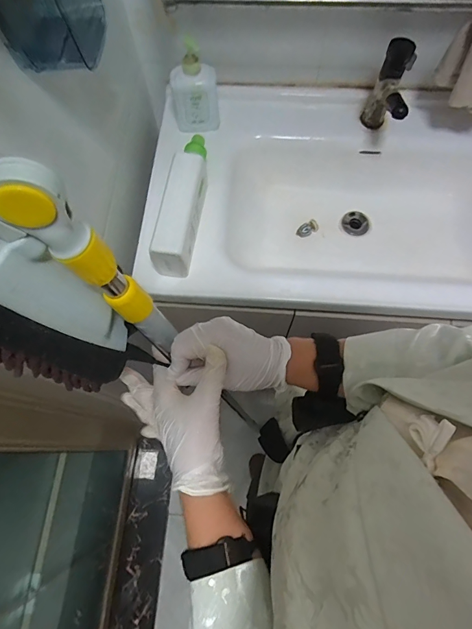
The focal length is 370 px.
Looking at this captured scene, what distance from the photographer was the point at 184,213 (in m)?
0.630

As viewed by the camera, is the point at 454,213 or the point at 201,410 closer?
the point at 201,410

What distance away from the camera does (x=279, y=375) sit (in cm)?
36.6

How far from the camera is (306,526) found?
239mm

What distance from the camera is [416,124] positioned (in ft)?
2.550

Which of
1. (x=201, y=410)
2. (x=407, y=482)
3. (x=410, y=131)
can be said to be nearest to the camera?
(x=407, y=482)

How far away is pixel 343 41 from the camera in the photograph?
0.716 meters

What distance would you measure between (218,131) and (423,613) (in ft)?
2.744

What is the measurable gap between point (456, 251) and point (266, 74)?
579 mm

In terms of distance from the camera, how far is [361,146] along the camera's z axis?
2.666 feet

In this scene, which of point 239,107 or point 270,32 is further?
point 239,107

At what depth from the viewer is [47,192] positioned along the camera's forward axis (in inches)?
8.23

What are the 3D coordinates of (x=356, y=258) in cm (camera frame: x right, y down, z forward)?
(28.5, -13.3, 87.9)

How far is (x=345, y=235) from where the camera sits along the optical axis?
0.882 m

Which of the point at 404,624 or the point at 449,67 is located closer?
the point at 404,624

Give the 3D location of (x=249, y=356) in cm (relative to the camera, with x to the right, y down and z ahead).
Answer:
(1.3, 4.1, 36.1)

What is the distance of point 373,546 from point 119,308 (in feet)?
0.847

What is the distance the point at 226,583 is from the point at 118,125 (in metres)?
0.794

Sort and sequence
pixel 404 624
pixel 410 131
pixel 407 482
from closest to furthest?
pixel 404 624, pixel 407 482, pixel 410 131

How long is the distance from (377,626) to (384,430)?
0.386 ft

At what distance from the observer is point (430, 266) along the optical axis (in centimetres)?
85.2

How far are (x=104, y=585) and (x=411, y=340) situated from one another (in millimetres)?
1316

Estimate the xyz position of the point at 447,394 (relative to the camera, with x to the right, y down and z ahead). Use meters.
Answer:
(0.150, 0.057, 0.262)
